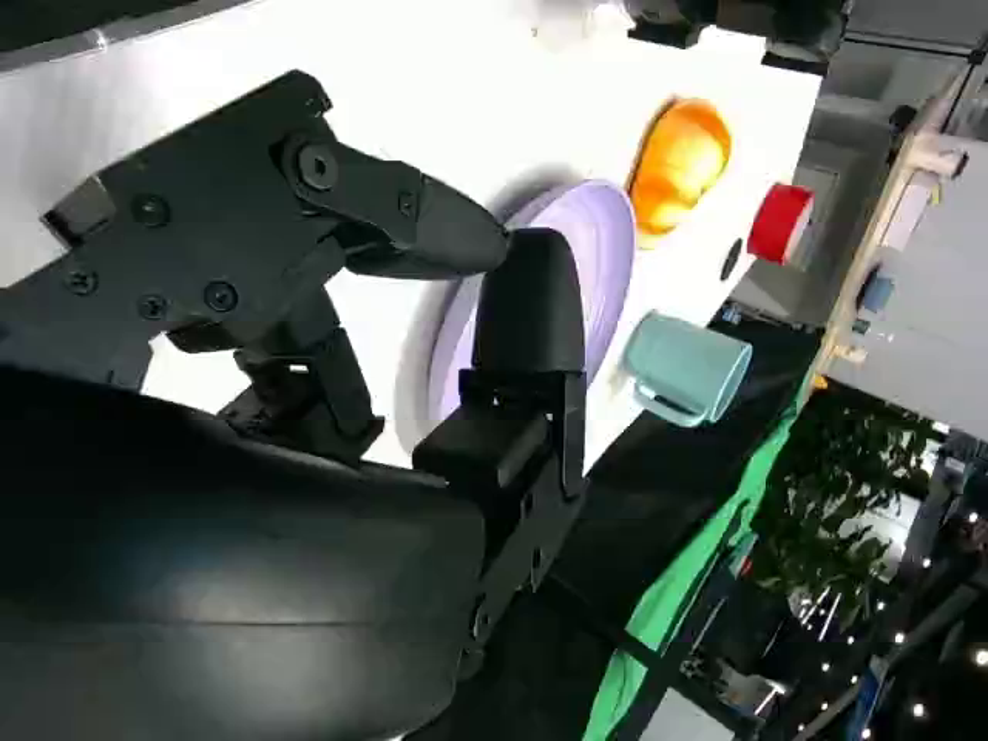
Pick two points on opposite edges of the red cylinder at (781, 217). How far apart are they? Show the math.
Actual size ≈ 10.0 cm
Edges: (762, 259), (797, 185)
Size in the image = √((797 − 762)² + (259 − 185)²) = 82 px
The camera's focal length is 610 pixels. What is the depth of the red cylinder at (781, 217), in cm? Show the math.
Depth = focal length × actual size ÷ size in the image = 610 × 10.0 ÷ 82 = 74.4 cm
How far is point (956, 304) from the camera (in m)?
2.211
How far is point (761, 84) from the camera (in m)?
0.566
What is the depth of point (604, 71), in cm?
33.8
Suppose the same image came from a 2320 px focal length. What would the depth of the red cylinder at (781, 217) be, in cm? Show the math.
Depth = focal length × actual size ÷ size in the image = 2320 × 10.0 ÷ 82 = 282.9 cm
